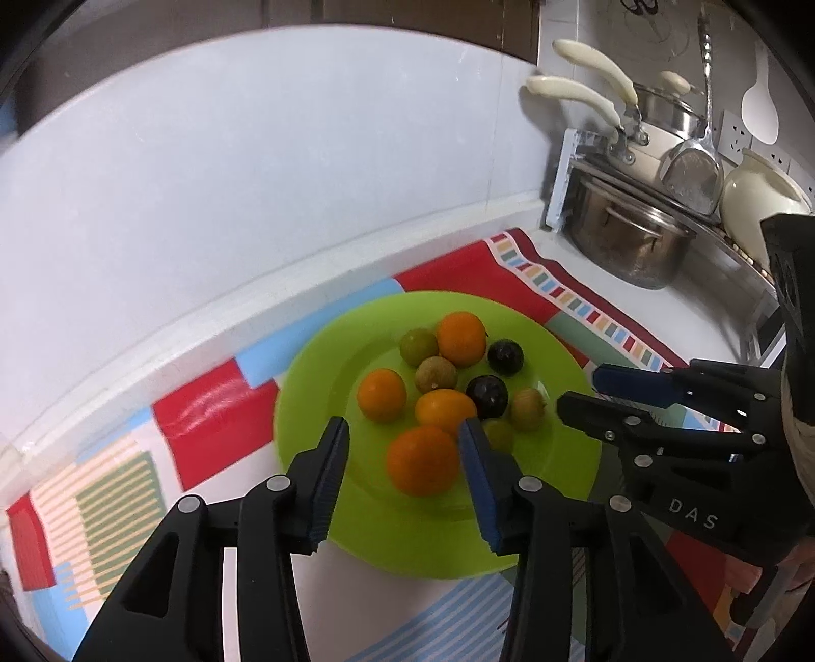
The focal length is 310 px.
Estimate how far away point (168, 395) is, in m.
0.192
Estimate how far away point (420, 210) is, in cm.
28.4
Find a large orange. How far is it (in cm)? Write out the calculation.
Position in the image: (459, 332)
Edge pixels: (461, 311), (461, 367)
Apparent size = 367 - 311 = 56 px
Actual size ≈ 3.9 cm
Depth = focal length · actual size / apparent size = 310 · 3.9 / 56 = 21.6 cm
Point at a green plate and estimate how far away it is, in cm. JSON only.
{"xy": [403, 534], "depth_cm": 14.4}
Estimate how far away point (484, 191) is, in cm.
32.3
